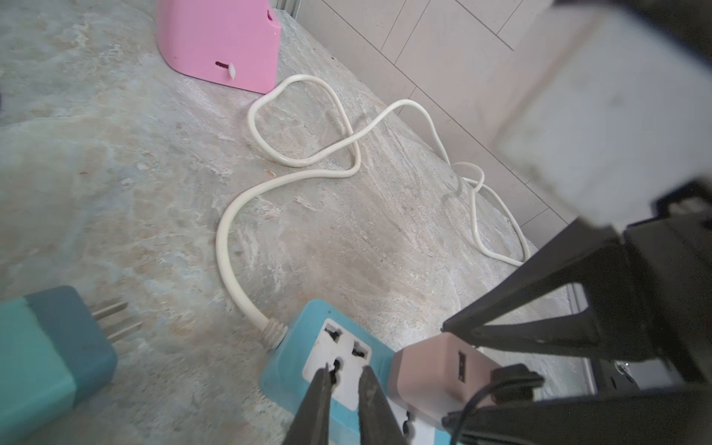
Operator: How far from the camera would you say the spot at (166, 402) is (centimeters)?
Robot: That's 11.2 centimeters.
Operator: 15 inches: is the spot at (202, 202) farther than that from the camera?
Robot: No.
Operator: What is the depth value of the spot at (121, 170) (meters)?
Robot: Looks like 0.159 meters.
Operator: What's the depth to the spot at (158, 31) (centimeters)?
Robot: Its depth is about 23.6 centimeters.
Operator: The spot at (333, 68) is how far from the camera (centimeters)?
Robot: It's 41.5 centimeters away.
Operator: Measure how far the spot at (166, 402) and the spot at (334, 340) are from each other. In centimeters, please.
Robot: My estimate is 8.1 centimeters.
